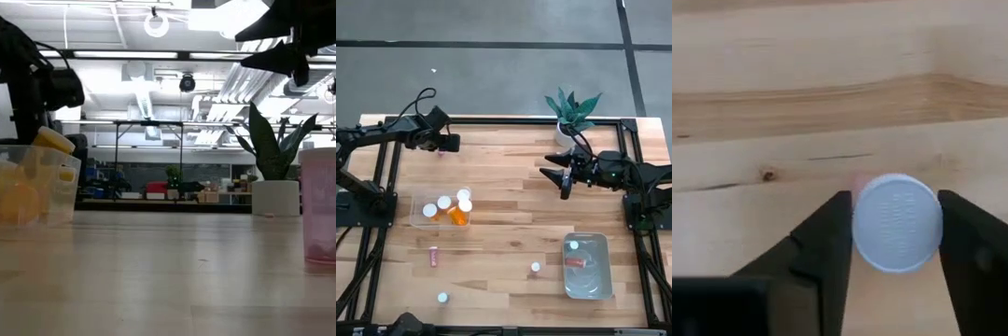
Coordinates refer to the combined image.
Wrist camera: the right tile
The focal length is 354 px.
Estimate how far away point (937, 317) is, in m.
0.159
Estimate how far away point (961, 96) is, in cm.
16.0
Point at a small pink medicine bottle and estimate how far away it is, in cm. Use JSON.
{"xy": [894, 226], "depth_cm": 9.6}
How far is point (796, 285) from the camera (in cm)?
4.8
